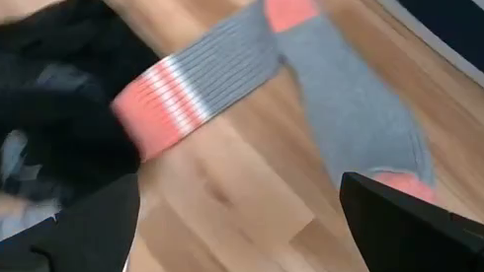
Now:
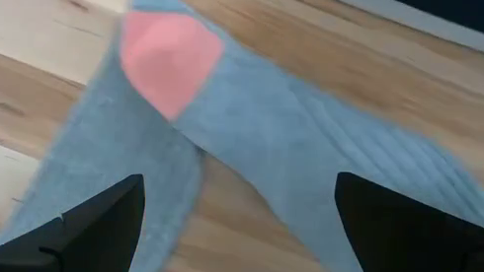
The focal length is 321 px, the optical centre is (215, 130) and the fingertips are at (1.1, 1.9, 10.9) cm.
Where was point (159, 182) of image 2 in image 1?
[254, 63]
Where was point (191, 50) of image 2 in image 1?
[300, 6]
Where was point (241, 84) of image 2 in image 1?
[318, 35]
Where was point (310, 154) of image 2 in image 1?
[340, 78]
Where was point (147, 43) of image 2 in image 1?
out of view
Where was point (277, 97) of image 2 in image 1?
[333, 46]
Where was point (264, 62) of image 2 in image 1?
[335, 31]
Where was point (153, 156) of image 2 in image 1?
[258, 48]
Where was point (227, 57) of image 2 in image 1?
[317, 19]
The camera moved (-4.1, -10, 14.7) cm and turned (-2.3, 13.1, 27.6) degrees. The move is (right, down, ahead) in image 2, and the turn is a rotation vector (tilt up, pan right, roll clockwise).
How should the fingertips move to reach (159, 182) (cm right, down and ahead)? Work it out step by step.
Same point in image 1: (254, 63)
Lens distortion: small
Without the rotation = (254, 63) rotated by (2.3, -13.1, -27.6) degrees = (144, 56)
Parallax in y = 56 - 182 = -126 px
Pixels from centre = 56 - 130 = -74 px
Depth = (focal length * move down - pixels from centre * move ahead) / parallax = (321 * (-10) - (-74) * 14.7) / (-126) = (-3210 - (-1087.8)) / (-126) = -2122.2 / (-126) = 16.8 cm
Right of the camera = (x - centre x) * depth / focal length = (159 - 215) * 16.8 / 321 = -2.9 cm
Down from the camera = (y - centre y) * depth / focal length = (182 - 130) * 16.8 / 321 = 2.7 cm
From the fingertips = (right, down, depth) - fingertips = (-2.9, 2.7, 16.8) - (1.1, 1.9, 10.9) = (-4.0, 0.8, 5.9) cm
If I closed now, would that point be between the fingertips? no
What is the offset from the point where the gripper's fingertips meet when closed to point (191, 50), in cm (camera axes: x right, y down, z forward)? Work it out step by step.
Same point in image 1: (300, 6)
Lens distortion: small
Without the rotation = (300, 6) rotated by (2.3, -13.1, -27.6) degrees = (158, -15)
Parallax in y = -15 - 50 = -65 px
Pixels from centre = -15 - 130 = -145 px
Depth = (focal length * move down - pixels from centre * move ahead) / parallax = (321 * (-10) - (-145) * 14.7) / (-65) = (-3210 - (-2131.5)) / (-65) = -1078.5 / (-65) = 16.6 cm
Right of the camera = (x - centre x) * depth / focal length = (191 - 215) * 16.6 / 321 = -1.2 cm
Down from the camera = (y - centre y) * depth / focal length = (50 - 130) * 16.6 / 321 = -4.1 cm
From the fingertips = (right, down, depth) - fingertips = (-1.2, -4.1, 16.6) - (1.1, 1.9, 10.9) = (-2.3, -6.0, 5.7) cm
If I closed now, would that point be between the fingertips? no
